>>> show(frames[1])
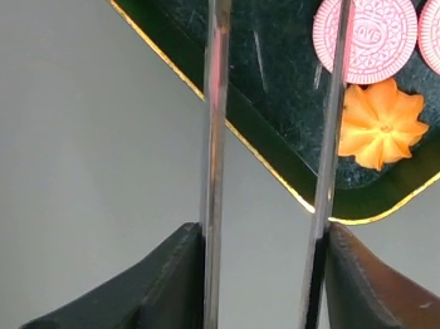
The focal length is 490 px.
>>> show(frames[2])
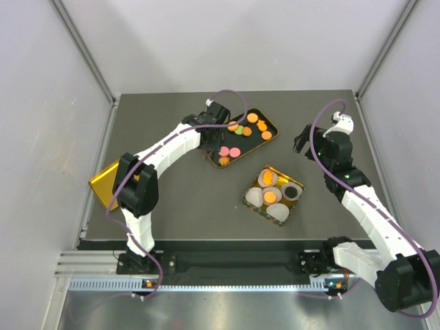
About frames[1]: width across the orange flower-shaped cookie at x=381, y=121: 4 cm
